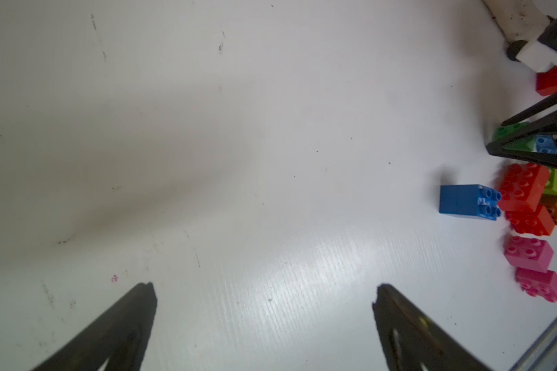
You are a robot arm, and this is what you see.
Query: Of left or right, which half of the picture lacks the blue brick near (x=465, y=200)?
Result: left
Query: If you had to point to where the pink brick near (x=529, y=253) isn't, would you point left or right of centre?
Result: left
